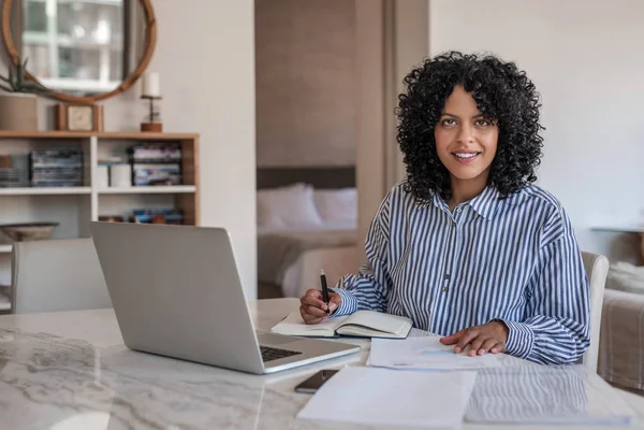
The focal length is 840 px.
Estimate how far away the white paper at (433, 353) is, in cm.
130.9
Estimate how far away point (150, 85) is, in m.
3.557
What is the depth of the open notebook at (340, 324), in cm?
153.8
